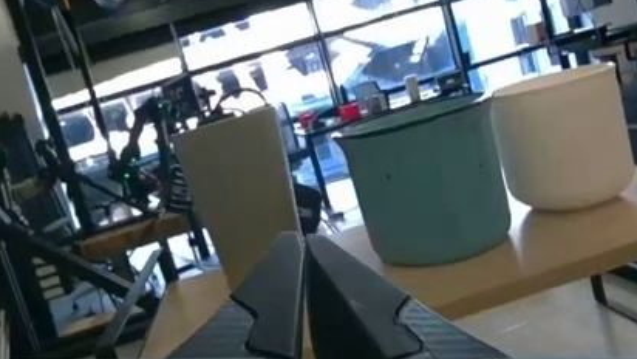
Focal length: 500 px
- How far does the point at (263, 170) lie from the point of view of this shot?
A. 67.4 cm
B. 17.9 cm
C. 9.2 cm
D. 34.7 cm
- D.
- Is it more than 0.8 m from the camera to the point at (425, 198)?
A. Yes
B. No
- B.
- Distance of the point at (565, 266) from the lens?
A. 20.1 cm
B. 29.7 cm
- B.
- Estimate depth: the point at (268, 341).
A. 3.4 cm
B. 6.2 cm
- B.
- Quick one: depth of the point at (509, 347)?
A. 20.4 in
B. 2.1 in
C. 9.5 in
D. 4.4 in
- A.
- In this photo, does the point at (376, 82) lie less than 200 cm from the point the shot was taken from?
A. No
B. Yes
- A.
